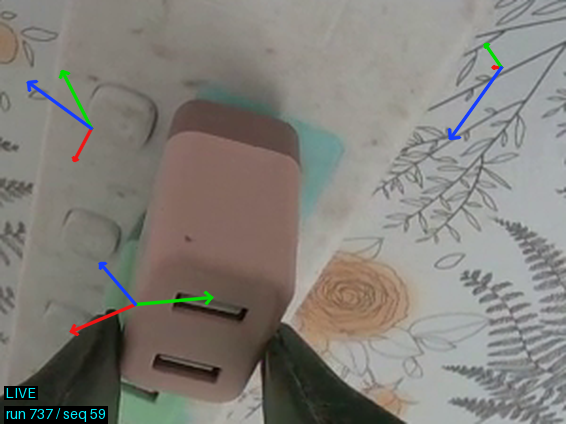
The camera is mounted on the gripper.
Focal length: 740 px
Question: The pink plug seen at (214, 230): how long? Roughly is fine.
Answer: 6 cm

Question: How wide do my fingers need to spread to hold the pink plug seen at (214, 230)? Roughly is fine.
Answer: 3 cm

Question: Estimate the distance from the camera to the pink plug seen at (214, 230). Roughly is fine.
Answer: 13 cm

